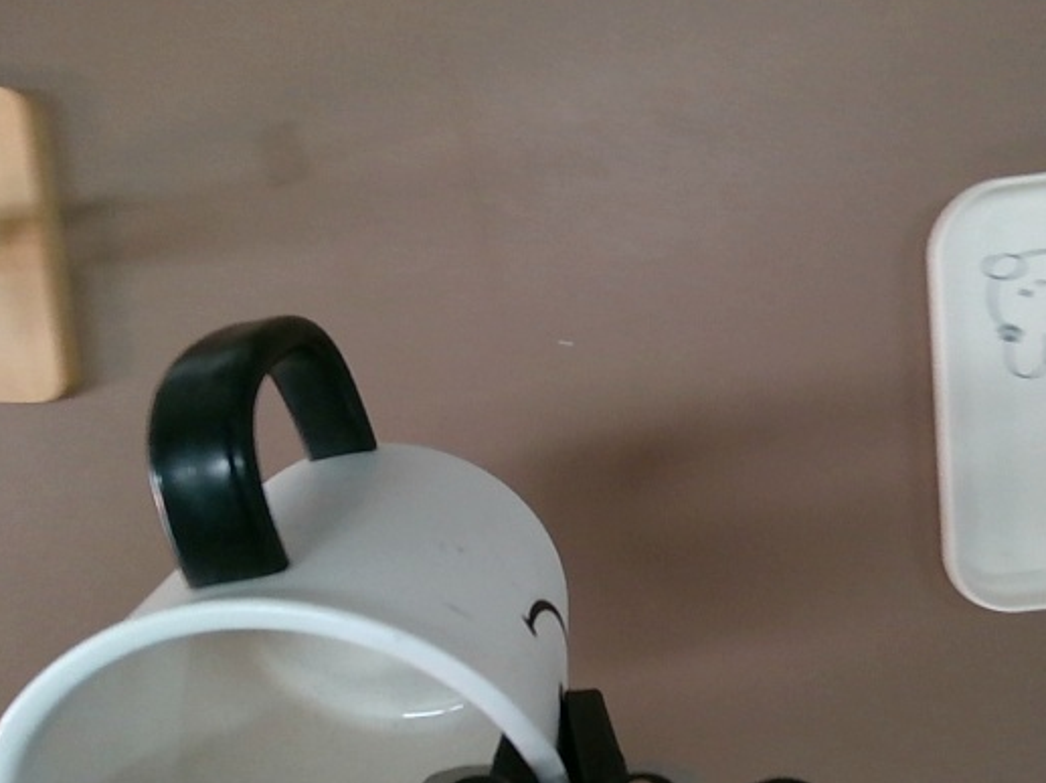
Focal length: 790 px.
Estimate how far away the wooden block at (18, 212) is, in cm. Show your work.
Actual span ≈ 15.9 cm
Edge pixels: (18, 94), (18, 401)
Span in pixels = 401 − 94 = 307 px
Depth = focal length × actual span ÷ span in pixels = 790 × 15.9 ÷ 307 = 40.9 cm
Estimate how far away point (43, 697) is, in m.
0.11
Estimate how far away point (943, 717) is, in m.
0.43
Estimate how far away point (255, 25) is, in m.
0.39
